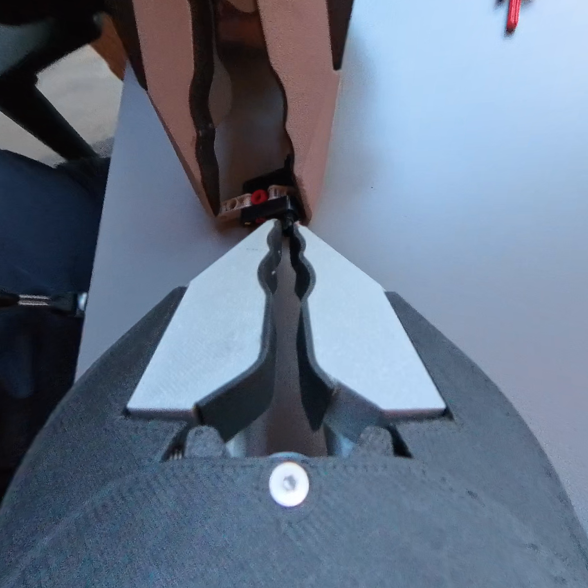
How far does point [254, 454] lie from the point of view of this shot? 15 cm.
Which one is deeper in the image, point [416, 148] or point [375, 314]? Point [416, 148].
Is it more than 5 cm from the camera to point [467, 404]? Yes.
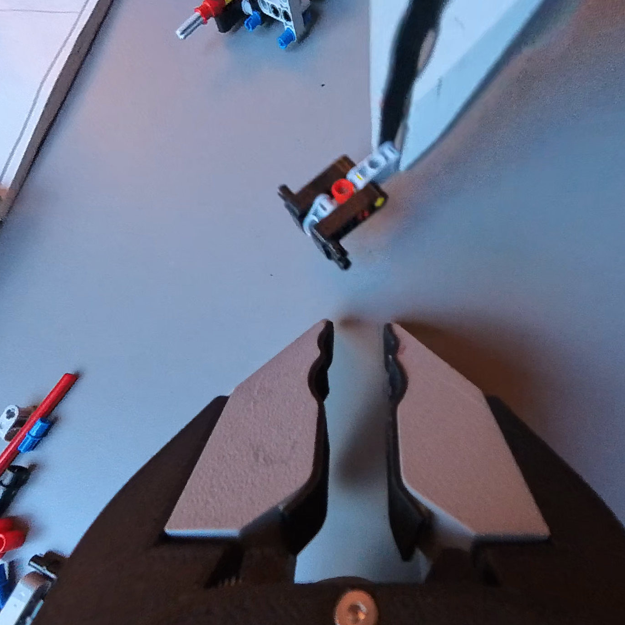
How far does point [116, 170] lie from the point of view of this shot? 22 cm.
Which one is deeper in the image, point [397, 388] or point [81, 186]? Point [81, 186].
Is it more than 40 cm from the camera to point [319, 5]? No.
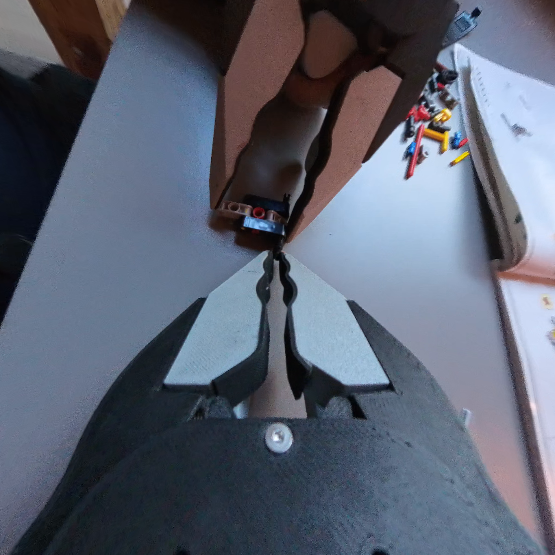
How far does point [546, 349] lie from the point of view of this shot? 19 cm.
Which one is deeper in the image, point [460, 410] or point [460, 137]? Point [460, 137].
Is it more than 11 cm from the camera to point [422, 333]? Yes.
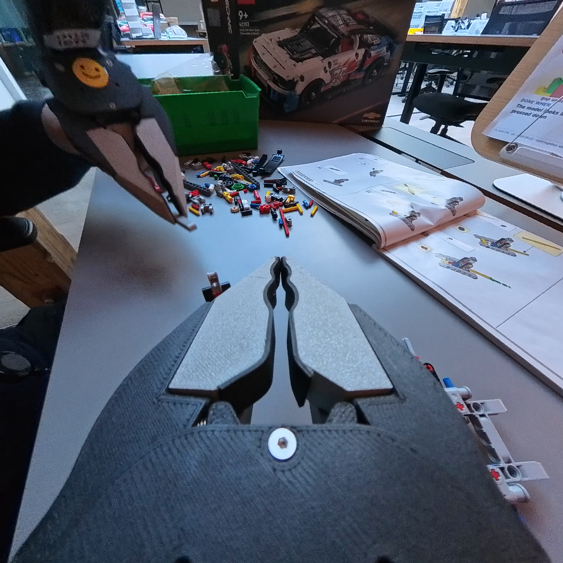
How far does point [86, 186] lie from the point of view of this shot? 190 cm.
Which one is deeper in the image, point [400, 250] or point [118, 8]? Point [118, 8].
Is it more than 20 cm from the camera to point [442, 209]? Yes.
